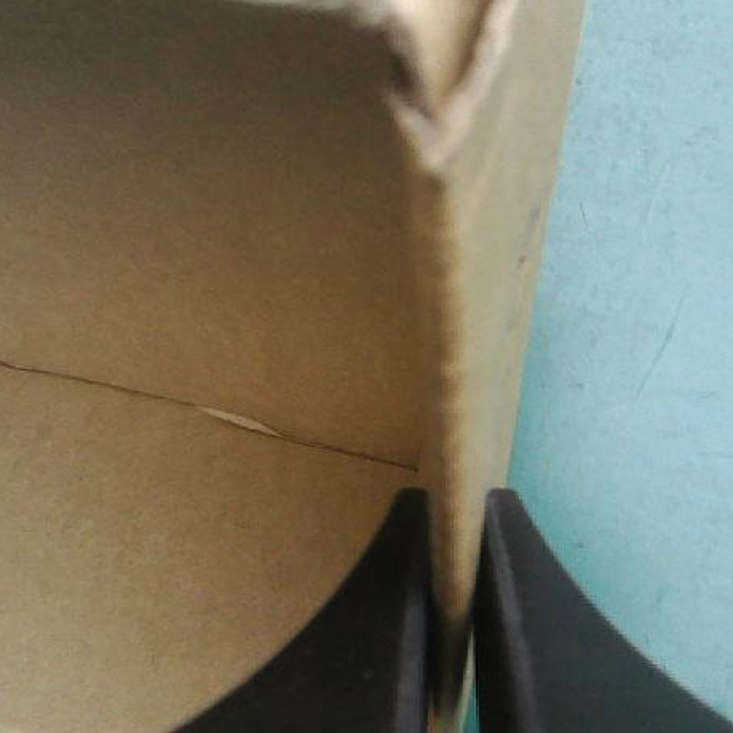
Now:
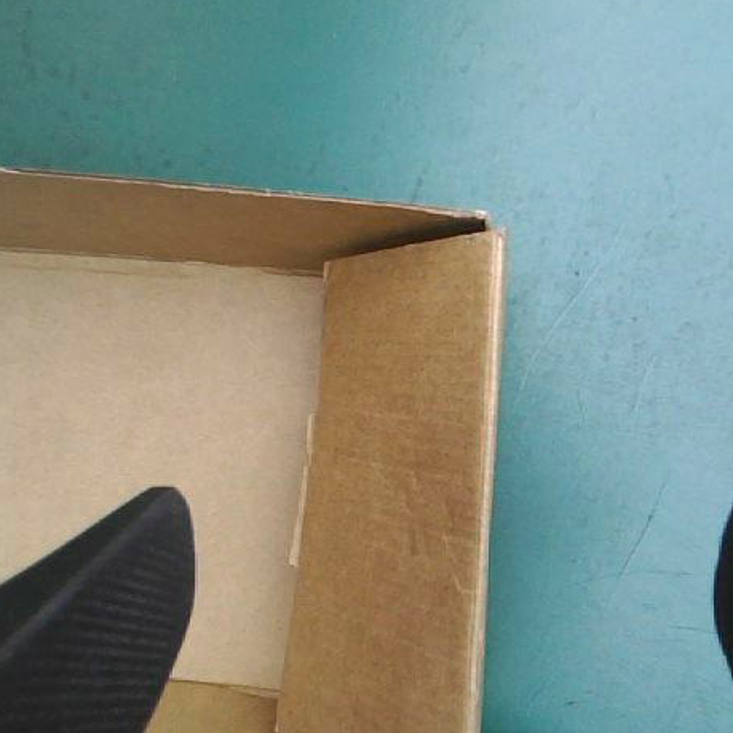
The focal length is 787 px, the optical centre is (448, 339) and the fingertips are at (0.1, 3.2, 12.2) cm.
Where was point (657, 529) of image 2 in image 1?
[677, 347]
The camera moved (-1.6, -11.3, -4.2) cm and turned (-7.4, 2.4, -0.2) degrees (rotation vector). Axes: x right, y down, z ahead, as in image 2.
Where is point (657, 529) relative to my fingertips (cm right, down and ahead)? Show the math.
Same point in image 1: (677, 347)
Lens distortion: small
With the camera's turn undone = (677, 347) rotated by (7.4, -2.4, 0.2) degrees = (643, 246)
Disparity in y = 246 - 529 = -283 px
Pixels from centre = 246 - 339 = -93 px
Depth = (focal length * move down - pixels from centre * move ahead) / disparity = (787 * (-11.3) - (-93) * (-4.2)) / (-283) = (-8893.1 - 390.6) / (-283) = -9283.7 / (-283) = 32.8 cm
Right of the camera = (x - centre x) * depth / focal length = (657 - 448) * 32.8 / 787 = 8.7 cm
Down from the camera = (y - centre y) * depth / focal length = (529 - 339) * 32.8 / 787 = 7.9 cm
Offset = (right, down, depth) - fingertips = (8.7, 7.9, 32.8) - (0.1, 3.2, 12.2) = (8.6, 4.7, 20.6) cm
Between the fingers? no
